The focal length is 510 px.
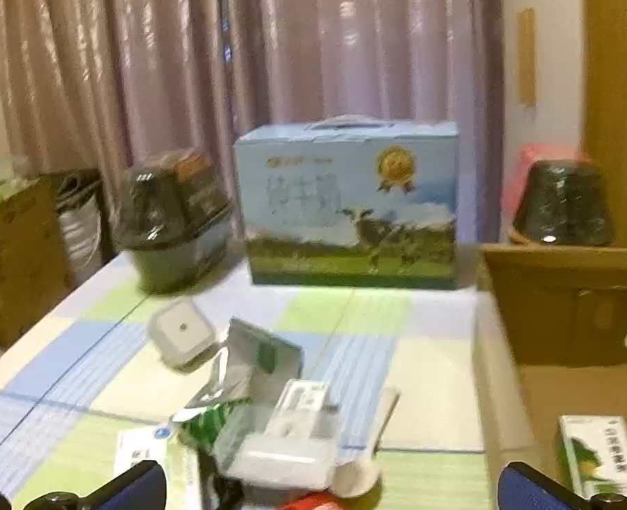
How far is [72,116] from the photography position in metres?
1.723

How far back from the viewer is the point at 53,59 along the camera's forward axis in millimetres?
1663

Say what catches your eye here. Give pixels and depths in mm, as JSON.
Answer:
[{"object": "green-white box", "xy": [607, 463], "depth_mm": 309}]

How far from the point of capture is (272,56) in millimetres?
1514

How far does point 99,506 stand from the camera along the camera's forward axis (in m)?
0.089

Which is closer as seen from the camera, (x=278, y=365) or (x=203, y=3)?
(x=278, y=365)

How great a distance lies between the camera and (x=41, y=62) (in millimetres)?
1685

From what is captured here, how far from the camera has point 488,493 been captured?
0.342m

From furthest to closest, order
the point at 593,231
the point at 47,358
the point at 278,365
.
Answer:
the point at 47,358 → the point at 593,231 → the point at 278,365

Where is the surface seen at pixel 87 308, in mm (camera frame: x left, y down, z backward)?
(327, 68, -695)

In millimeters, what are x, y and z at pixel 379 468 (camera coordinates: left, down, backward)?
(-52, 167, -379)

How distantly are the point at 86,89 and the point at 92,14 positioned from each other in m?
0.270

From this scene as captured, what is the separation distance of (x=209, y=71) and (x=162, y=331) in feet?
4.085

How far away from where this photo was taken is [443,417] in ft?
1.409

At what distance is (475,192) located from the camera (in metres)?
1.530

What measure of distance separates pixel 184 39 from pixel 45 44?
0.613 meters

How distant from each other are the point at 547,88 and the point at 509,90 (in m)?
0.459

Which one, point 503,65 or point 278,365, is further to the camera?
point 503,65
